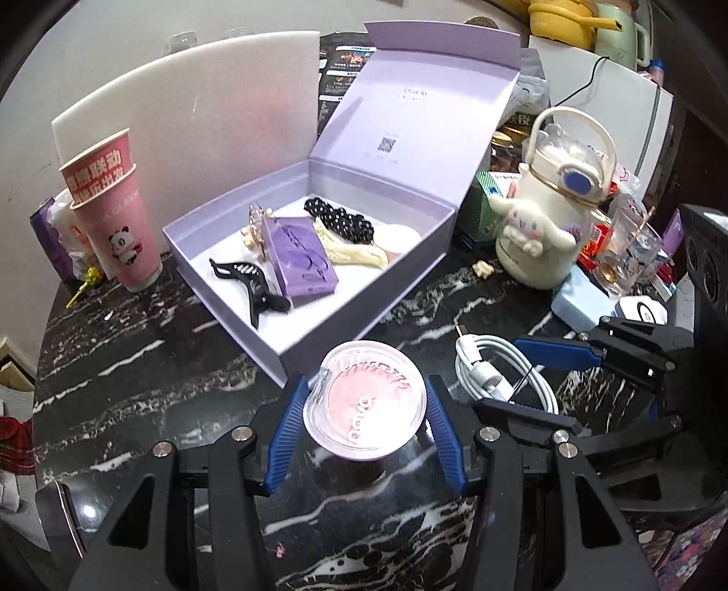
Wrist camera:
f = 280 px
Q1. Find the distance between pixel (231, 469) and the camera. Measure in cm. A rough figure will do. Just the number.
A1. 6

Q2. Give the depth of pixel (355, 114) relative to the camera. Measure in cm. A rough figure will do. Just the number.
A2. 31

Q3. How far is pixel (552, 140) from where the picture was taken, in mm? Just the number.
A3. 195

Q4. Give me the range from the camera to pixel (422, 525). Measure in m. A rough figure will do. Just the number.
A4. 0.13

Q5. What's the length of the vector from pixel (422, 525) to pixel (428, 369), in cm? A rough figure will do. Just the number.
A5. 12

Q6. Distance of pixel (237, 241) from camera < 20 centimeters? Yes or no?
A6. No.

